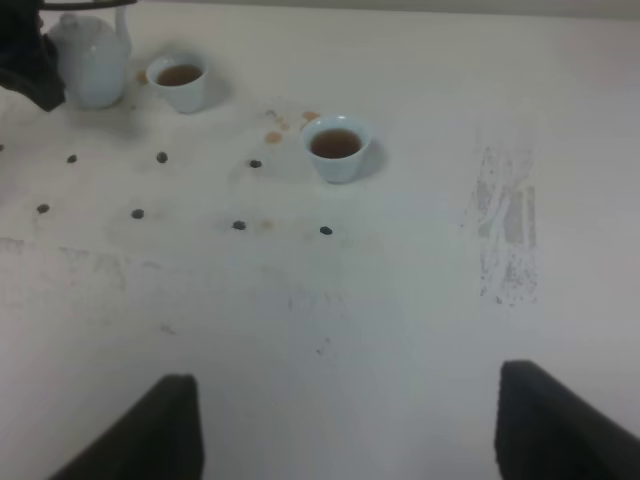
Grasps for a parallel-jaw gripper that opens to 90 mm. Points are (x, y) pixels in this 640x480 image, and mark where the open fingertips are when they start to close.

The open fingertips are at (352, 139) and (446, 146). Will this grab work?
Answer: No

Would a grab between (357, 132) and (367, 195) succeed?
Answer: Yes

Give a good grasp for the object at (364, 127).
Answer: [[291, 166], [384, 159]]

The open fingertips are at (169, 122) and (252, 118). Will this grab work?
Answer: No

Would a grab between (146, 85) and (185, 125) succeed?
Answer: No

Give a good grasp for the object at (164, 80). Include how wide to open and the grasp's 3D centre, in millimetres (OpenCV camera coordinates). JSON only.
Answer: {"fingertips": [[144, 103], [223, 84]], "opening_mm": 79, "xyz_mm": [-137, -146, 607]}

